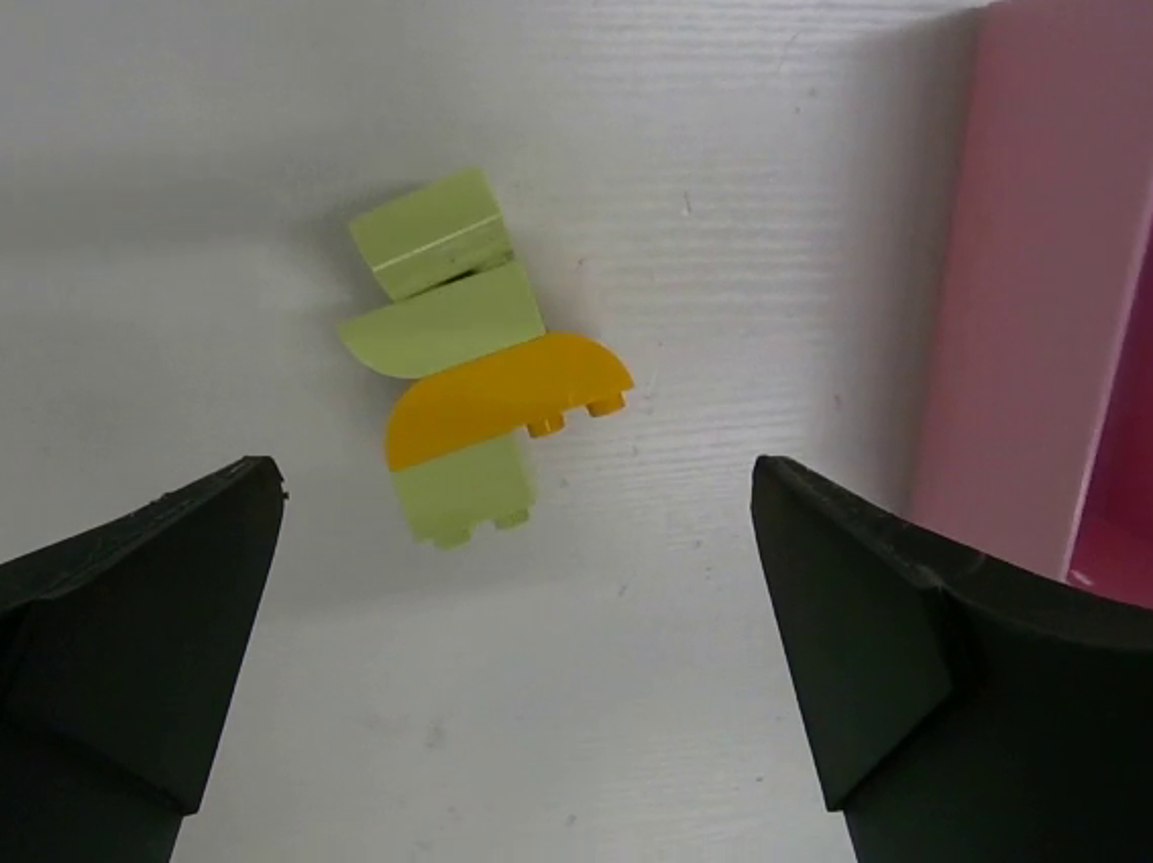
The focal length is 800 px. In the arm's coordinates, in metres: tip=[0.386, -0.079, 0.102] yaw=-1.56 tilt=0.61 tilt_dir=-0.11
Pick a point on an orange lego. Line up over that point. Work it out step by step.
Orange lego: pixel (528, 383)
Going straight down, the gripper lands at: (502, 399)
Error right in the picture: about 0.007 m
Error up in the picture: about 0.004 m
Picture right, in the arm's axes = (cos(yaw), sin(yaw)) = (cos(-1.56), sin(-1.56)) = (0.011, -1.000)
Picture up, in the arm's axes = (-sin(yaw), cos(yaw)) = (1.000, 0.011)
Move = error right * picture right + error up * picture up = 0.007 * (0.011, -1.000) + 0.004 * (1.000, 0.011) = (0.004, -0.007) m
New position = tip + move = (0.386, -0.079) + (0.004, -0.007) = (0.390, -0.086) m
Length of the move = sqrt(0.004^2 + (-0.007)^2) = 0.008 m
Lined up before the move (within 0.02 m)? 0.008 < 0.02, so yes
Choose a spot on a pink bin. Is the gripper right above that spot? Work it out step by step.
Pink bin: pixel (1054, 426)
Going straight down, the gripper lands at: (502, 399)
Error right in the picture: about 0.131 m
Error up in the picture: about -0.006 m
Picture right, in the arm's axes = (cos(yaw), sin(yaw)) = (cos(-1.56), sin(-1.56)) = (0.011, -1.000)
Picture up, in the arm's axes = (-sin(yaw), cos(yaw)) = (1.000, 0.011)
Move = error right * picture right + error up * picture up = 0.131 * (0.011, -1.000) + (-0.006) * (1.000, 0.011) = (-0.005, -0.131) m
New position = tip + move = (0.386, -0.079) + (-0.005, -0.131) = (0.381, -0.210) m
Length of the move = sqrt((-0.005)^2 + (-0.131)^2) = 0.131 m
Lined up (within 0.02 m)? 0.131 >= 0.02, so no
